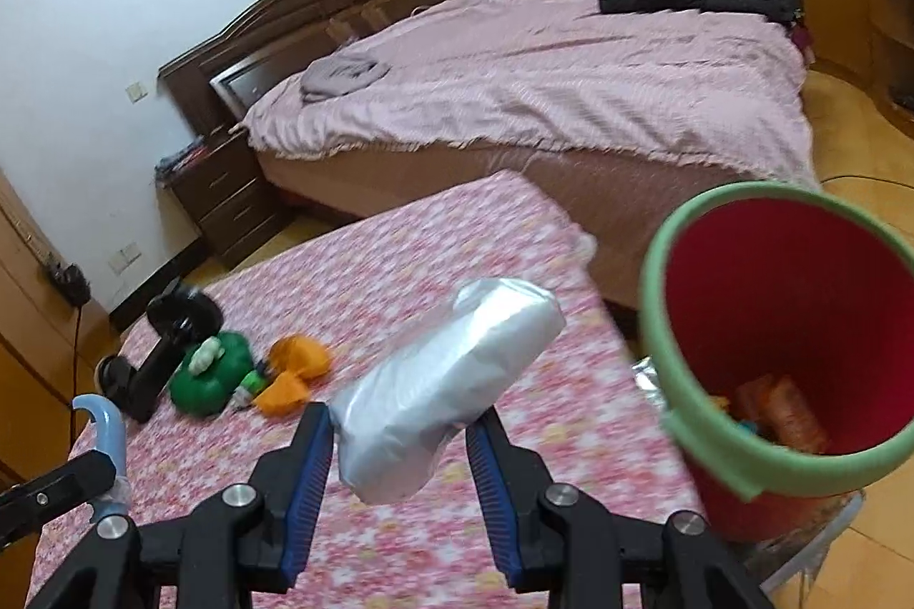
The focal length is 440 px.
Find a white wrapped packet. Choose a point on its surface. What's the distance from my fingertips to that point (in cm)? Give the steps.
Where the fingertips would meet: pixel (400, 423), depth ≈ 12.9 cm
White wrapped packet: pixel (446, 385), depth ≈ 10.2 cm
Ahead = object depth - fingertip depth = 10.2 - 12.9 = -2.7 cm
Right of the fingertips ≈ 1.1 cm
Down from the fingertips ≈ -1.7 cm
Distance = sqrt(ahead^2 + right^2 + down^2) = sqrt((-2.7)^2 + 1.1^2 + (-1.7)^2) = 3.4 cm
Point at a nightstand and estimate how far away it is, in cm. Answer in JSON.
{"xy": [224, 199], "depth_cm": 183.2}
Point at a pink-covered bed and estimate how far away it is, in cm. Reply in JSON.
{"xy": [539, 91], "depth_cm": 76.7}
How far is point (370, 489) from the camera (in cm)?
10.4
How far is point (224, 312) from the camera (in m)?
0.49
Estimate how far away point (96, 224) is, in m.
1.78
